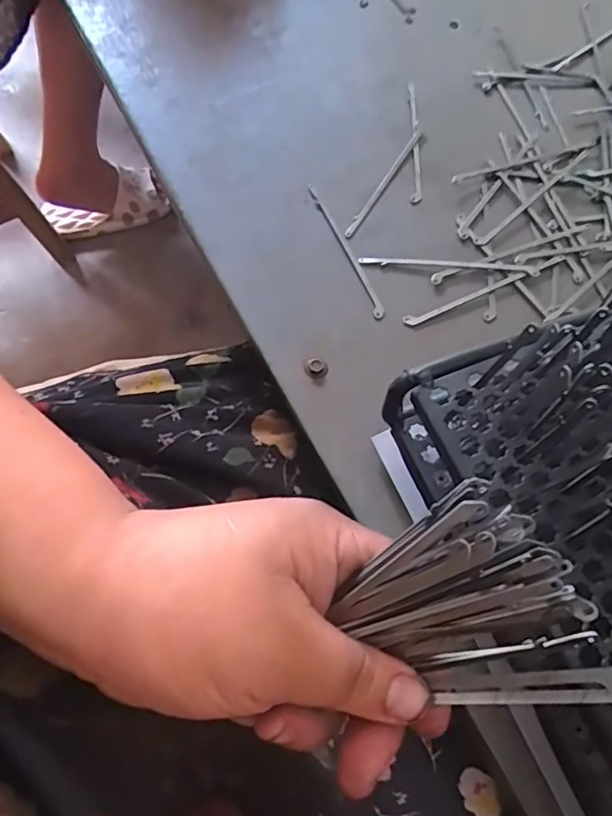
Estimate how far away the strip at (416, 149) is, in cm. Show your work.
Edges: (414, 84), (416, 205)
Physical span ≈ 8.6 cm
Span in pixels = sqrt((416 - 414)^2 + (205 - 84)^2) = 121 px
Focal length ≈ 570 px
Distance from the camera = focal length * physical span / span in pixels = 570 * 8.6 / 121 = 40.5 cm
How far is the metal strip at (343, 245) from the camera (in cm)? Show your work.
Edges: (312, 186), (382, 319)
Physical span ≈ 9.8 cm
Span in pixels = sqrt((382 - 312)^2 + (319 - 186)^2) = 150 px
Distance from the camera = focal length * physical span / span in pixels = 570 * 9.8 / 150 = 37.2 cm
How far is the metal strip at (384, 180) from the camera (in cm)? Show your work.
Edges: (421, 130), (346, 238)
Physical span ≈ 9.1 cm
Span in pixels = sqrt((421 - 346)^2 + (238 - 130)^2) = 131 px
Distance from the camera = focal length * physical span / span in pixels = 570 * 9.1 / 131 = 39.6 cm
